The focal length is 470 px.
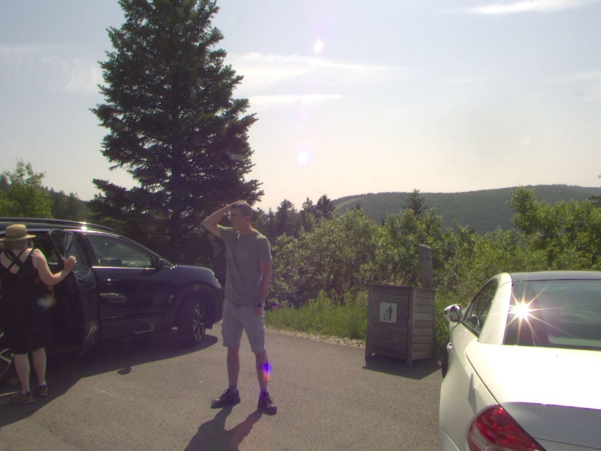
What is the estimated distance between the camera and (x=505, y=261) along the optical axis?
40.4 feet

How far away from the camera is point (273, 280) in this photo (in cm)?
407

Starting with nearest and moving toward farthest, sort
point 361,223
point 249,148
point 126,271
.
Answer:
point 126,271
point 249,148
point 361,223

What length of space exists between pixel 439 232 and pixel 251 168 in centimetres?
974

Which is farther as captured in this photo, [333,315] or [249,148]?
[249,148]

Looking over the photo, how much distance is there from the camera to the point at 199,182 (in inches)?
590

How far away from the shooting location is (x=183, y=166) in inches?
553

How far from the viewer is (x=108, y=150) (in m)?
15.8

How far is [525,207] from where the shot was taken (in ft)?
51.7

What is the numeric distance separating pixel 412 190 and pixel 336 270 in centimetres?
783

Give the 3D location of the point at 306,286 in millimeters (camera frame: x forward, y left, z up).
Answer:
(20640, -254, -2578)

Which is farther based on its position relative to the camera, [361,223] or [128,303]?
[361,223]

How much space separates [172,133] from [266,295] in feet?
39.4

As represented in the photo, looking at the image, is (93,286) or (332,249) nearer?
(93,286)

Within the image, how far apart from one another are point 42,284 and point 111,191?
11766 mm

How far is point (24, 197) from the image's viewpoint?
18.6 metres

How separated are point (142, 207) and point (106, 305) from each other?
10232 millimetres

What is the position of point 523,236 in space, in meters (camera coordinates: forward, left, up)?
(16.28, -7.57, -0.37)

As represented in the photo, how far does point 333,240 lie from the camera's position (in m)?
22.5

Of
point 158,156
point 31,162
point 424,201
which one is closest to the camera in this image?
point 158,156

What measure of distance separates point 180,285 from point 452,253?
16.3 meters

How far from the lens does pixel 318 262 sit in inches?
910

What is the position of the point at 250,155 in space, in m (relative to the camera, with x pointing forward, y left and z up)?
(17.46, 1.88, 2.51)
